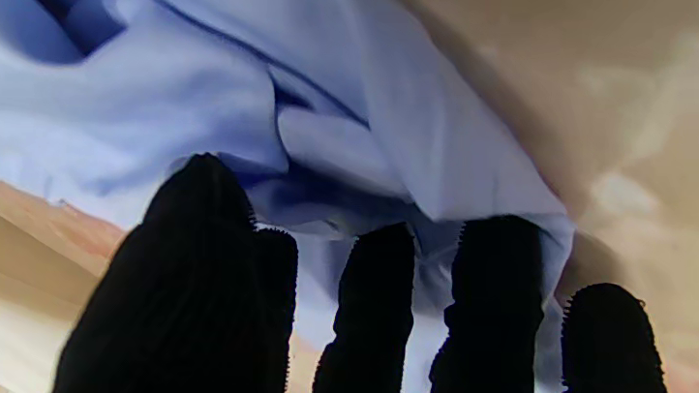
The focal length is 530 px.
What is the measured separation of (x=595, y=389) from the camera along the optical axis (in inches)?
4.30

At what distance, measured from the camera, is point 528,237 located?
121mm

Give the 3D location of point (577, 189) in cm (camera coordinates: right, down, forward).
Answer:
(4.8, -0.1, 12.0)

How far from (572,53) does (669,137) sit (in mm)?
24

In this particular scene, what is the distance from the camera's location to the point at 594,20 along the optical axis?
0.301ft

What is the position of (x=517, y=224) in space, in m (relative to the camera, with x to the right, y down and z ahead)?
(0.036, 0.006, 0.121)

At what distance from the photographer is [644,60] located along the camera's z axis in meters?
0.093

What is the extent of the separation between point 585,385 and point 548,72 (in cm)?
6.3

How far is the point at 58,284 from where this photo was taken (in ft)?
1.660

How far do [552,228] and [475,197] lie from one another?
20mm

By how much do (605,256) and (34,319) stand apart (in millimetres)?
521

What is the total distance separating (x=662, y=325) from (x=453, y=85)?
0.087 meters

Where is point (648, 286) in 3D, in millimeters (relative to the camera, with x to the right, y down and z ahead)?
(70, 22, 133)

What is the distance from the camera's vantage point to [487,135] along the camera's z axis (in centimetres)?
11.1

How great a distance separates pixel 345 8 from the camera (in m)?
0.104

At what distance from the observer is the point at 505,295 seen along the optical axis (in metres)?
0.116

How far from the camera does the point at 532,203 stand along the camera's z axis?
0.117m

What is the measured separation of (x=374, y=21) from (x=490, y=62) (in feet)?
0.076
